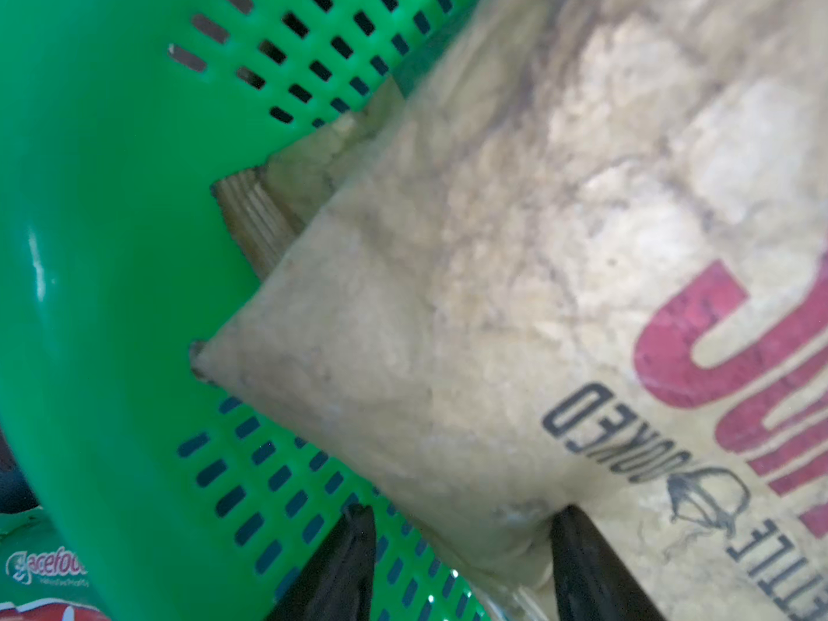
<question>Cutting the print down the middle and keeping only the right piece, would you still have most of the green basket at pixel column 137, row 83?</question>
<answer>no</answer>
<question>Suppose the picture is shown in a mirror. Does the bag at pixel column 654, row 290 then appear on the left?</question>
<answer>yes</answer>
